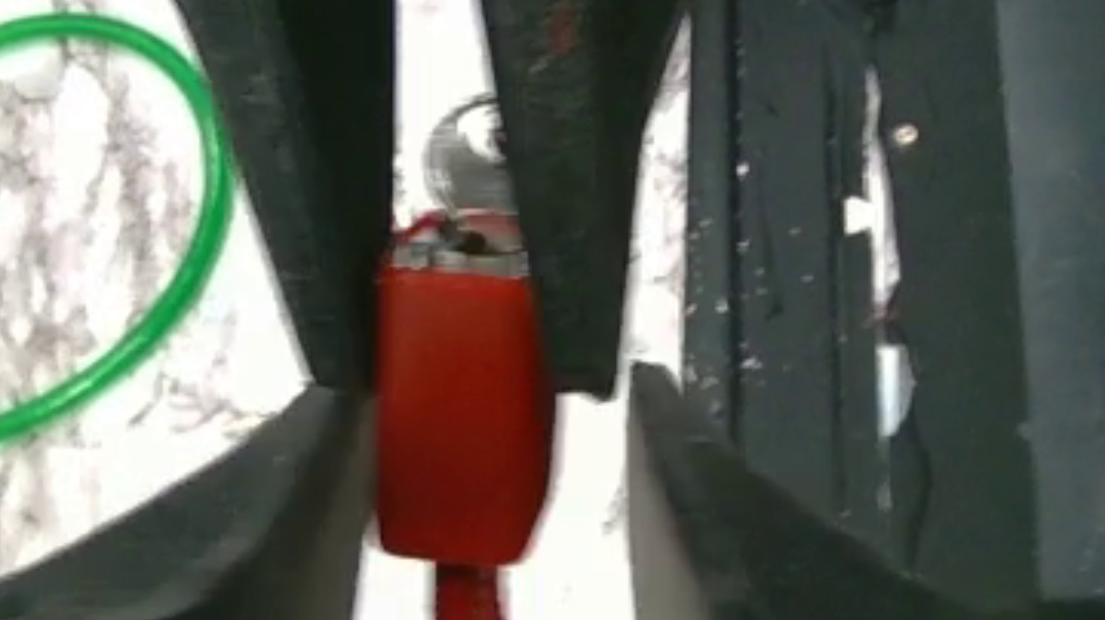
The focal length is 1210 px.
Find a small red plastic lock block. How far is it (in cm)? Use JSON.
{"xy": [465, 379], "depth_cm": 11.7}
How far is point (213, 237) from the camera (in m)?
0.556
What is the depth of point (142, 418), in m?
0.542
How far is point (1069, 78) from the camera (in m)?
0.551
